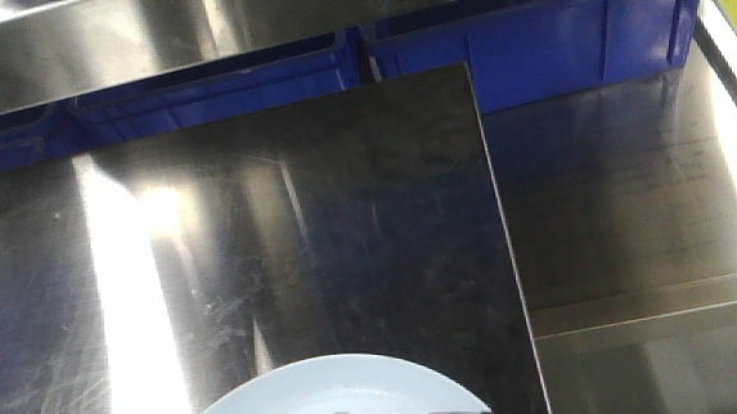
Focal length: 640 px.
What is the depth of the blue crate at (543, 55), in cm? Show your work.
Actual size: about 49.6 cm
Opposite edges: (369, 55), (686, 55)
Apparent size = 686 - 369 = 317 px
Distance = focal length * actual size / apparent size = 640 * 49.6 / 317 = 100.1 cm
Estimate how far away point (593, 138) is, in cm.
99.3
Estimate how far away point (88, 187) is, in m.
0.457
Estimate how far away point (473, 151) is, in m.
0.399
